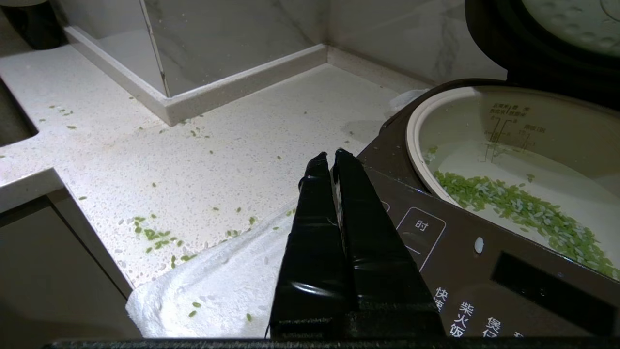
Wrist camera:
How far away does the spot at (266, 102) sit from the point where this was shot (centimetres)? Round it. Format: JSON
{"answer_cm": 63}
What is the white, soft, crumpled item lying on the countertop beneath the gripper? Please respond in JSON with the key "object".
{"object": "cloth or paper towel"}
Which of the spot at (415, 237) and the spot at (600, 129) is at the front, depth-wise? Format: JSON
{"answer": "spot at (415, 237)"}
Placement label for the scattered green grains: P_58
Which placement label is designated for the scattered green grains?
P_58
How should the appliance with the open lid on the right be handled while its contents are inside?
It should be kept level and steady so that the contents of its pot do not spill.
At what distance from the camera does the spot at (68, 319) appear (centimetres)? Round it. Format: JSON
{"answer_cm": 65}
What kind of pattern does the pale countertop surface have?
Fine speckles
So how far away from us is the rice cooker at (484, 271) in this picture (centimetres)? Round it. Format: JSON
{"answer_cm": 14}
